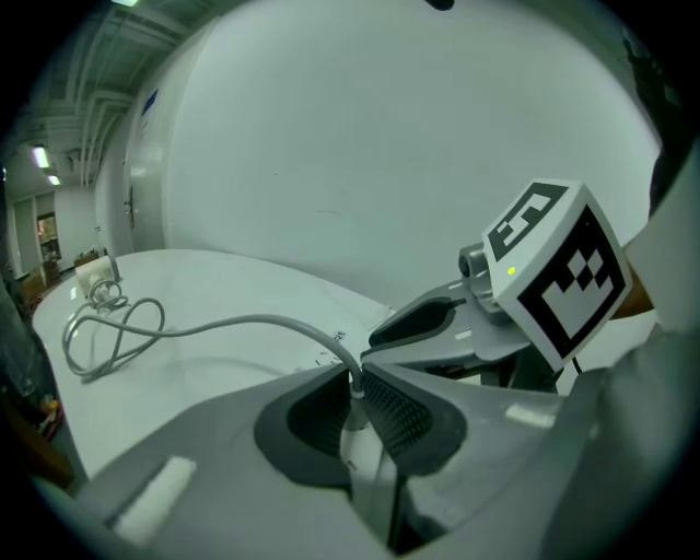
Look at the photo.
Estimate the distance that separates the surface at [483, 224] and the surface at [413, 366]. Answer in cm. Tell me briefly.
About 39.8 centimeters apart.

For the surface at [483, 224] and the surface at [353, 319], which is farther from the camera? Tell me briefly.
The surface at [483, 224], I'd say.

distance from camera to the surface at [413, 366]? Answer in cm. Tell me briefly.
That's 10.5 centimeters.

Length of the straight line joining the surface at [439, 290] and the surface at [358, 159]? Answer in cm. Tell me briefly.
About 34.5 centimeters, straight-line.

Estimate the camera's range to the surface at [439, 290]. Answer in cm. Tell me briefly.
16.1 centimeters.

Tell me the distance from the viewpoint to the surface at [389, 308]. Answer in cm. Tell me briefly.
That's 33.1 centimeters.

